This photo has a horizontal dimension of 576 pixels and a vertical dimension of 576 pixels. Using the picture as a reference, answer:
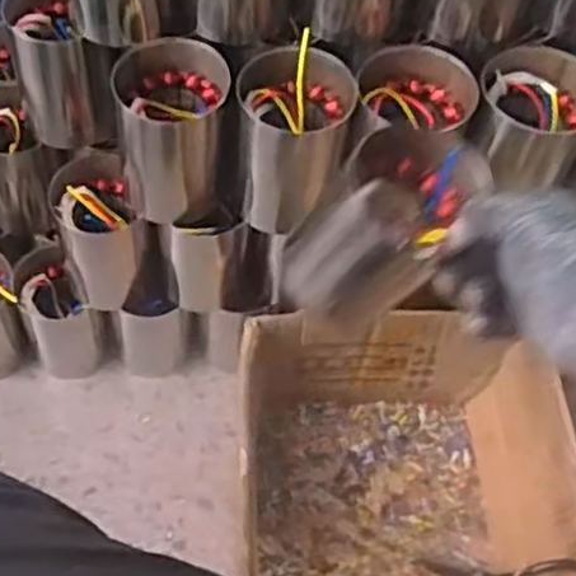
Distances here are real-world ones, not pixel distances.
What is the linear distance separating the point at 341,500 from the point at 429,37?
456 millimetres

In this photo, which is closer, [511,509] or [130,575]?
[130,575]

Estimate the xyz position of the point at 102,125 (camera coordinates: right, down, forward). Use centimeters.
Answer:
(-17.4, -15.3, 80.8)

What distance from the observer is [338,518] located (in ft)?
2.937

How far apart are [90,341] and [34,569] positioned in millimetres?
543

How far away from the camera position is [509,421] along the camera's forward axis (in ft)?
2.958

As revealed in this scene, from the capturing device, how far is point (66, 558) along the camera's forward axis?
41.6 cm

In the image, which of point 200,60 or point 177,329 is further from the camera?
point 177,329

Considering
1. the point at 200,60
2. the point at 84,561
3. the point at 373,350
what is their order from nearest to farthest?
1. the point at 84,561
2. the point at 200,60
3. the point at 373,350

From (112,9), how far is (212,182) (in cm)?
16.8

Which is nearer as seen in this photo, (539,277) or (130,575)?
(130,575)

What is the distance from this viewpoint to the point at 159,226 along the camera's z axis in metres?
0.798

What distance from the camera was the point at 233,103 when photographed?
27.06 inches

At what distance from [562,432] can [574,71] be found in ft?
1.049

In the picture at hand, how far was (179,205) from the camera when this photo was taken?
0.770 meters

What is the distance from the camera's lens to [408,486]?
0.920 m

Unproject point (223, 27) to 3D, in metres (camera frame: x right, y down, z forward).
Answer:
(-0.053, -0.212, 0.707)

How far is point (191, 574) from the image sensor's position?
0.459 metres

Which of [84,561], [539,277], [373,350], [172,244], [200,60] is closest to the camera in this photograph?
[84,561]

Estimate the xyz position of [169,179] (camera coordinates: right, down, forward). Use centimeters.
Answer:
(-10.2, -9.3, 74.6)

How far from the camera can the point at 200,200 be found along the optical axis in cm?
77.5

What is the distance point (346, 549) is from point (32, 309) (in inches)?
15.65

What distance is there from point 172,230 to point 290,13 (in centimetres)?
22.0
